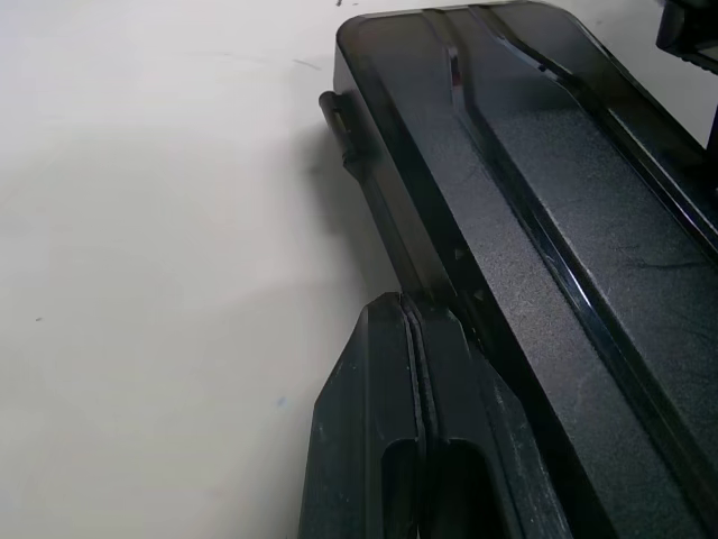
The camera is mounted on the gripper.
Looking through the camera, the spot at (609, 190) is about 3.8 inches away.
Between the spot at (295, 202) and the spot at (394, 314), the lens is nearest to the spot at (394, 314).
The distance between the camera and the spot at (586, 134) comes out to 4.2 inches.
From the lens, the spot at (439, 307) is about 3.3 inches away.
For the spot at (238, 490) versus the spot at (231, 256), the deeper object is the spot at (231, 256).
